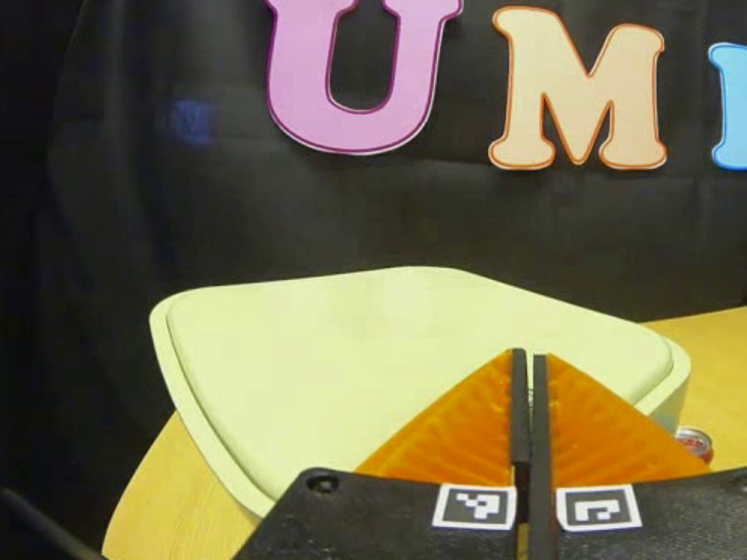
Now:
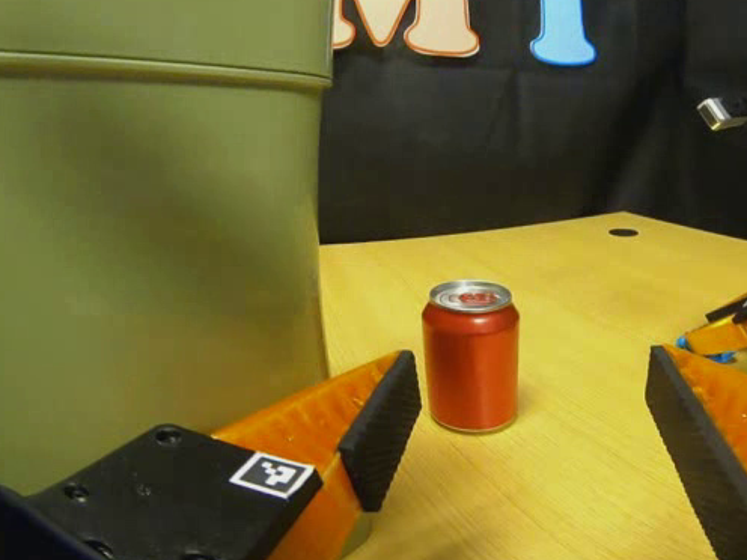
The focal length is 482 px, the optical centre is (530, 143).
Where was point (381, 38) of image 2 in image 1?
[579, 156]
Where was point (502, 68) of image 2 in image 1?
[686, 176]
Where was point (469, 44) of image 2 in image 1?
[657, 156]
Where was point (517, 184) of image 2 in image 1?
[692, 281]
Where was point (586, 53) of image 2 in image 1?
out of view
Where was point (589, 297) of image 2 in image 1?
out of view
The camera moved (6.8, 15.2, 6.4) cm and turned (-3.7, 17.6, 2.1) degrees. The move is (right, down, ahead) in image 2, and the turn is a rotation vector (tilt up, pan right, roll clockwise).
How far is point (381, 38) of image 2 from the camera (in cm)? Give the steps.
Match in image 1: (579, 156)
Lens distortion: too large to triangulate
Estimated depth: about 69.6 cm
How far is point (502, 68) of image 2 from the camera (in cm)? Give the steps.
Match in image 1: (686, 176)
Lens distortion: too large to triangulate
Estimated depth: about 83.5 cm
